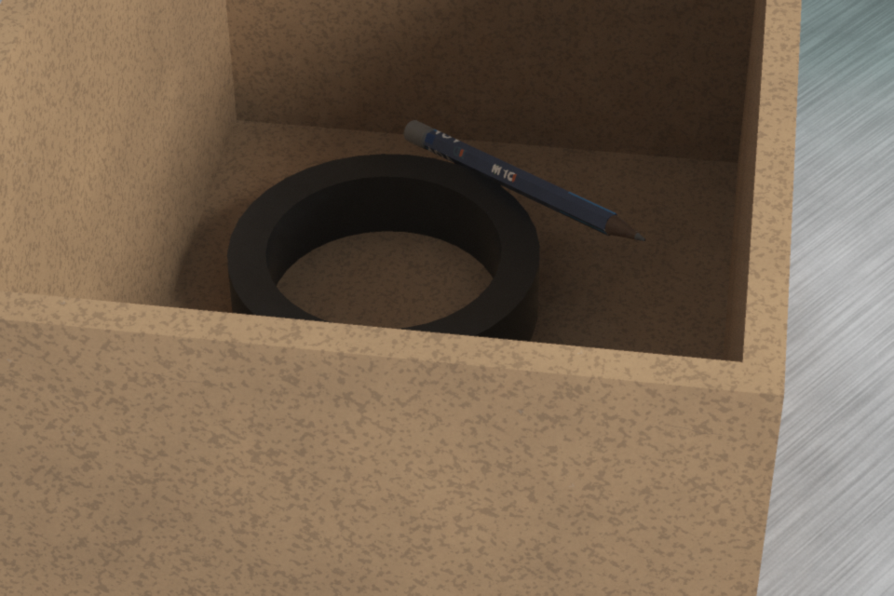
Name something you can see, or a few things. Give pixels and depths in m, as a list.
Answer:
- pencil (520, 181): 0.698 m

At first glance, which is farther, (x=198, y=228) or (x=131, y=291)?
(x=198, y=228)

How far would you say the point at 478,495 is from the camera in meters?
0.46

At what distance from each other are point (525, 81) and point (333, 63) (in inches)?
2.70

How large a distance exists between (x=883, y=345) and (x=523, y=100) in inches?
6.14

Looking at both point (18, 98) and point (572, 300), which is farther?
point (572, 300)

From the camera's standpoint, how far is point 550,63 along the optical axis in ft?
2.42

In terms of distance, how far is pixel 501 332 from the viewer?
0.66m

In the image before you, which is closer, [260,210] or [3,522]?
[3,522]

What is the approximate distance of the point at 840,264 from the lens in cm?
71.8

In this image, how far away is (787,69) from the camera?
51.2 cm

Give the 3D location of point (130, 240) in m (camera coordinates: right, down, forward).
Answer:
(-0.096, -0.017, 0.647)

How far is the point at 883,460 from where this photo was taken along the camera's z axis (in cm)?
64.9

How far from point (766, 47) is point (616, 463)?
0.13m

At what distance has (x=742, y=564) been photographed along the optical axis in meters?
0.46

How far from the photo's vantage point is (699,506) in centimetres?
45.3

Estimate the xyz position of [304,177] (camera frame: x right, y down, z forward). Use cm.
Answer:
(-4.8, -4.0, 71.2)

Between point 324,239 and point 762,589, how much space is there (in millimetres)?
201
